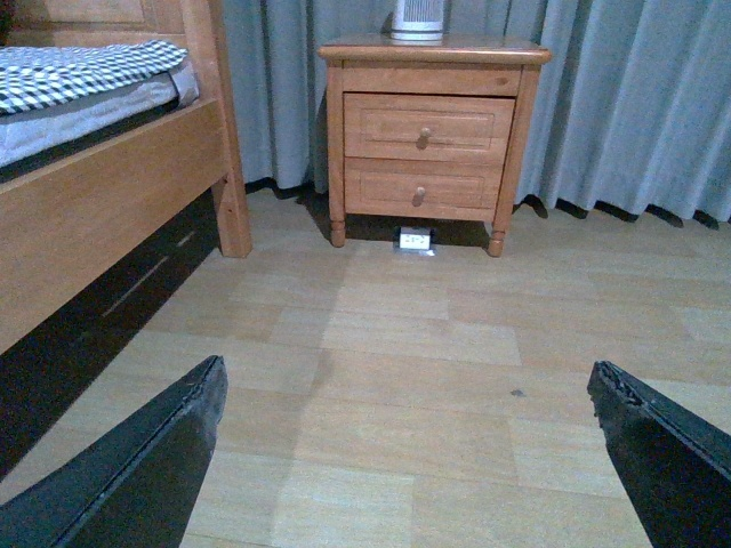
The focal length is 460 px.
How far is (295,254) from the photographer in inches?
47.16

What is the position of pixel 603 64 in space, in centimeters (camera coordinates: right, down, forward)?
(59.8, -54.2, 113.3)

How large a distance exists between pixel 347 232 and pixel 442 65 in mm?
523

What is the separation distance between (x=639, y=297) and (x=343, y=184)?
73.7 centimetres

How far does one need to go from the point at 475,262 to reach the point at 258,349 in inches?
23.60

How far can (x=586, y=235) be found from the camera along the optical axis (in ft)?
4.268

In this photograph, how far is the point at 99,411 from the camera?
2.368 ft

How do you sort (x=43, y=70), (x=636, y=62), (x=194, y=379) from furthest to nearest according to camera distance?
(x=636, y=62)
(x=43, y=70)
(x=194, y=379)

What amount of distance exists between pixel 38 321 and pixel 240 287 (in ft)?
1.756

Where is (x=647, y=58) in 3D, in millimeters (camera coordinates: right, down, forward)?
(700, -551, 1121)

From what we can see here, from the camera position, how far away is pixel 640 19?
3.456 ft

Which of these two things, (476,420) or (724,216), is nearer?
(476,420)

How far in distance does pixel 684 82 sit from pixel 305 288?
1.052 meters

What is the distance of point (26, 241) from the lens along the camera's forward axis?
51.2 cm

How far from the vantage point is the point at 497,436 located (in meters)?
0.702

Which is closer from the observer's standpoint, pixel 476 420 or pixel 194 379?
pixel 194 379

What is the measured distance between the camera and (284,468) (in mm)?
647

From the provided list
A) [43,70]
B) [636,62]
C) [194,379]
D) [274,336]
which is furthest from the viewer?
[636,62]

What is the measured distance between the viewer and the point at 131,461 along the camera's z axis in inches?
2.68

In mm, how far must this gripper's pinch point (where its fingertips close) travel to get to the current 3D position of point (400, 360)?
765

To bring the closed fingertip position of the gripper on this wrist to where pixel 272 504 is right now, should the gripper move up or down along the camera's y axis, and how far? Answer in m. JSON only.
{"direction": "down", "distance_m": 0.275}

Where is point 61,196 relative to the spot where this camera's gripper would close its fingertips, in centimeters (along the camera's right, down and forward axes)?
(-38.4, -12.4, 45.5)

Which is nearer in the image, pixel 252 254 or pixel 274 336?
pixel 274 336

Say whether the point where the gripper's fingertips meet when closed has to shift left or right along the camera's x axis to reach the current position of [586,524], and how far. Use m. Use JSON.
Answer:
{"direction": "right", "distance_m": 0.276}

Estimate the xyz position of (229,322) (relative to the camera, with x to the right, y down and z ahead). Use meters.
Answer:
(-0.283, 0.087, 0.946)

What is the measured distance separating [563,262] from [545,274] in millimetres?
94

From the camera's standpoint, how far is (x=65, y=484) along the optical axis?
0.064m
